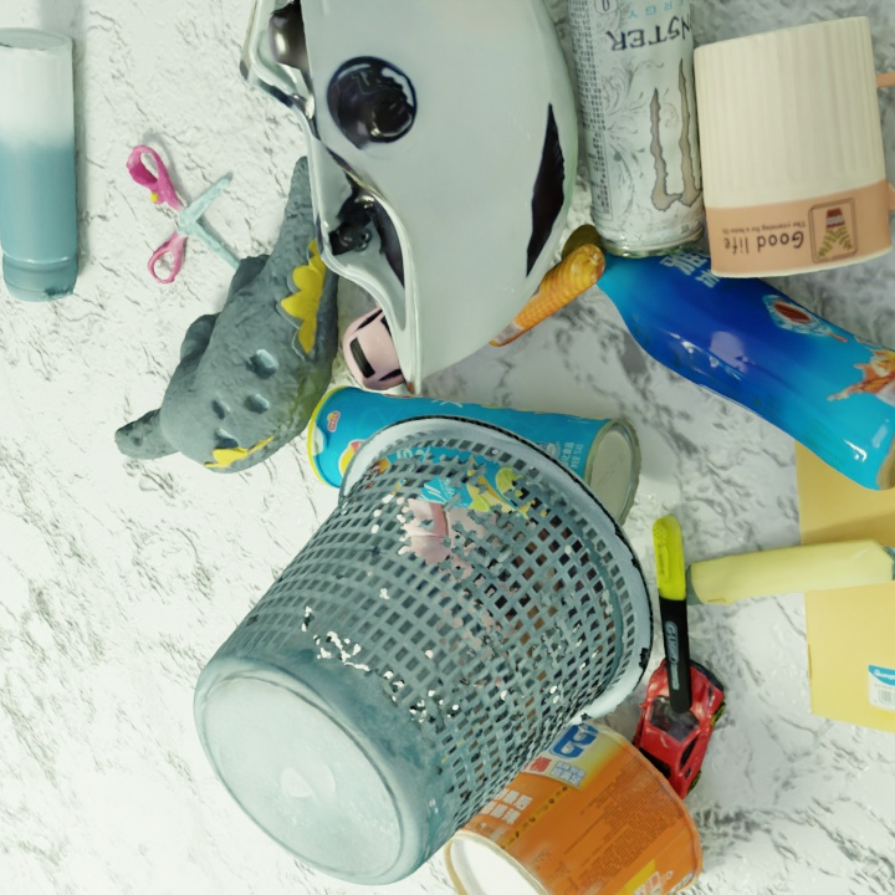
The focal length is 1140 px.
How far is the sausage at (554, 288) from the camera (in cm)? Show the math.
Edge pixels: (494, 346), (602, 251)
Physical span parallel to the image plane ≈ 8.2 cm
Apparent span = √((602 - 494)² + (346 - 251)²) = 144 px
Depth = focal length · physical span / apparent span = 1140 · 8.2 / 144 = 64.9 cm
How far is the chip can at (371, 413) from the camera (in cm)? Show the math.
Edge pixels: (305, 429), (639, 473)
Physical span parallel to the image plane ≈ 21.4 cm
Apparent span = √((639 - 305)² + (473 - 429)²) = 337 px
Depth = focal length · physical span / apparent span = 1140 · 21.4 / 337 = 72.4 cm
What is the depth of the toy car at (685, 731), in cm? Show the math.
Edge pixels: (701, 664), (661, 773)
Physical span parallel to the image plane ≈ 7.5 cm
Apparent span = √((701 - 661)² + (773 - 664)²) = 116 px
Depth = focal length · physical span / apparent span = 1140 · 7.5 / 116 = 73.7 cm
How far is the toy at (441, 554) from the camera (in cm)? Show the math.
Edge pixels: (413, 498), (501, 646)
Physical span parallel to the image plane ≈ 12.1 cm
Apparent span = √((501 - 413)² + (646 - 498)²) = 172 px
Depth = focal length · physical span / apparent span = 1140 · 12.1 / 172 = 80.2 cm
